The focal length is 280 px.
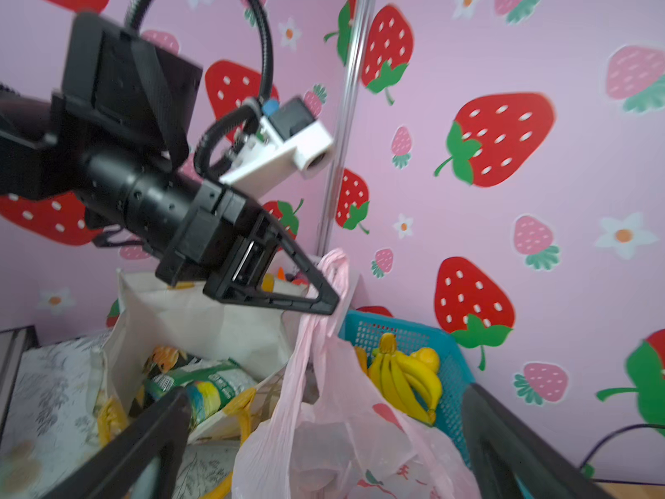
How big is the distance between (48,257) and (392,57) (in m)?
0.872

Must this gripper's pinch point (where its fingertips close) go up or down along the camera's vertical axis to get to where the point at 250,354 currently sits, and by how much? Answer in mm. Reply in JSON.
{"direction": "down", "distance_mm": 129}

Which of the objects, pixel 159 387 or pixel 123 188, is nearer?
pixel 123 188

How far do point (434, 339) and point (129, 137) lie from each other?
65.8cm

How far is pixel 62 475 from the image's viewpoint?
0.374 m

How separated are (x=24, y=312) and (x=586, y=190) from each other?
41.33 inches

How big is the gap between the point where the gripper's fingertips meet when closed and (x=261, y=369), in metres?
0.449

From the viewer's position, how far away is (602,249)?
447 mm

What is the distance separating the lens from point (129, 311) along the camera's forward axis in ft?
1.316

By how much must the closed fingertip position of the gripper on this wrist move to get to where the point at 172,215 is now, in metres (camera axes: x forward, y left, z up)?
(0.086, 0.102, 0.069)

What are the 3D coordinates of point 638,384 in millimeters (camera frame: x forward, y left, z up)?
(429, -451, -186)

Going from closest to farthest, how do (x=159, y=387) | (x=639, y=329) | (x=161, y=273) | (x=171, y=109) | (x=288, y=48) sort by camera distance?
(x=161, y=273) → (x=171, y=109) → (x=159, y=387) → (x=639, y=329) → (x=288, y=48)

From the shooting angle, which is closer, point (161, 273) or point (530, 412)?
point (161, 273)

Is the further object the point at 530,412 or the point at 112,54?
the point at 530,412

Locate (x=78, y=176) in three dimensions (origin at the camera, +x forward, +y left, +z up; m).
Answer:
(0.187, 0.176, 0.047)

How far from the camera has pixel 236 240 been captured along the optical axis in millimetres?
183

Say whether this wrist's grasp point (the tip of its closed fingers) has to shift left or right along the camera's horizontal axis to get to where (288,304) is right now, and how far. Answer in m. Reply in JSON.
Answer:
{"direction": "left", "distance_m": 0.027}

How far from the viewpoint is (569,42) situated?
1.476 ft

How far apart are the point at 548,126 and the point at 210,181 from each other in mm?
567

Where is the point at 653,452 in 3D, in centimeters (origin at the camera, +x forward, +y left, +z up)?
(42.3, -46.3, -27.4)

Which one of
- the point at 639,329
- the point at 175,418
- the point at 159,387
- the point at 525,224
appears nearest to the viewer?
the point at 175,418

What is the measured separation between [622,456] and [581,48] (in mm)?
596

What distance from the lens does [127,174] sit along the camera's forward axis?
18.4cm

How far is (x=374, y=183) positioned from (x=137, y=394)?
0.669 meters

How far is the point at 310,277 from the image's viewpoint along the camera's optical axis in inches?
7.73

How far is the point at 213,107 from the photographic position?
61.3cm

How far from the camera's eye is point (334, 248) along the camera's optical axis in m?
0.939
